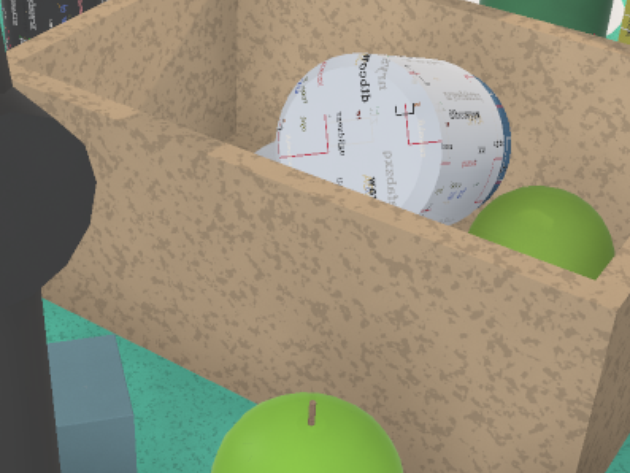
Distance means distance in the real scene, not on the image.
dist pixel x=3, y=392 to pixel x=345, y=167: 0.221 meters
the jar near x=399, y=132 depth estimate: 0.495 meters
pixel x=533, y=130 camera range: 0.603 meters
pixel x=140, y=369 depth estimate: 0.539 meters
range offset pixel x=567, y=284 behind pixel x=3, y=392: 0.080 meters
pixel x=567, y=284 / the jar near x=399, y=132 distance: 0.118 meters
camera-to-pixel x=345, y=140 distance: 0.508 meters
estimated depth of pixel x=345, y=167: 0.509 meters
